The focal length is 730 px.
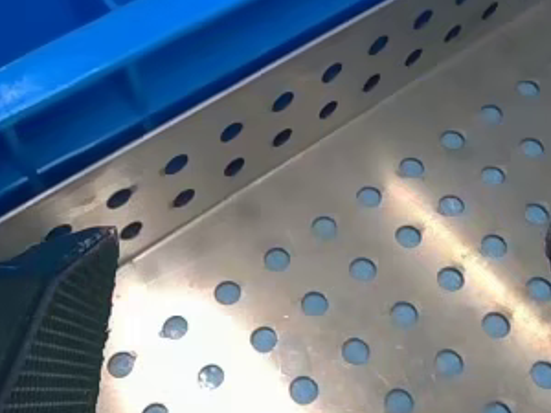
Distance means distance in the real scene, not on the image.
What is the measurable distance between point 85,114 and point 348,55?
0.233 ft

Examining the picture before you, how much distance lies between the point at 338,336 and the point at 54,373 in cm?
11.7

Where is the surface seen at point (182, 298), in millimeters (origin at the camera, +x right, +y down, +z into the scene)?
(-24, 24, 189)

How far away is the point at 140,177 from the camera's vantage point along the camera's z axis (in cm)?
16.9

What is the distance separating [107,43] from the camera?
14.9 centimetres

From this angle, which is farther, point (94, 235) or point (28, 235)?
point (28, 235)

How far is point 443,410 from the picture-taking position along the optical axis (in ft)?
0.58

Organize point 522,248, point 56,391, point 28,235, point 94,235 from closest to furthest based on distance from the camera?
point 56,391
point 94,235
point 28,235
point 522,248

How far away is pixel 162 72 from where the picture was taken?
163mm

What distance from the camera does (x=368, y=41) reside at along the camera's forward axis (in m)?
0.19

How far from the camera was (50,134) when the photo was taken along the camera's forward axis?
154 mm

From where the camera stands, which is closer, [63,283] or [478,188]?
[63,283]

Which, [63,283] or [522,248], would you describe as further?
[522,248]

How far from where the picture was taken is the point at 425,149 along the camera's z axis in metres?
0.21

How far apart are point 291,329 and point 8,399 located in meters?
0.12

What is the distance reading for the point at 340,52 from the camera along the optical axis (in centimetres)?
18.5

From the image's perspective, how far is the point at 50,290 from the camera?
0.251ft

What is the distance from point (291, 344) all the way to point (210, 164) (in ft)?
0.16

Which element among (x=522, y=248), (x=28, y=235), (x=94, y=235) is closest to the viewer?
(x=94, y=235)

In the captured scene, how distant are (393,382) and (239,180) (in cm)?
6.6

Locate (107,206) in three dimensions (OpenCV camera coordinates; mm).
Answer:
(-39, 0, 169)

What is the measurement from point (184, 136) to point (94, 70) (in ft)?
0.10

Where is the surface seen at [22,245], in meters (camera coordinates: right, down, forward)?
(-0.055, 0.008, 0.158)
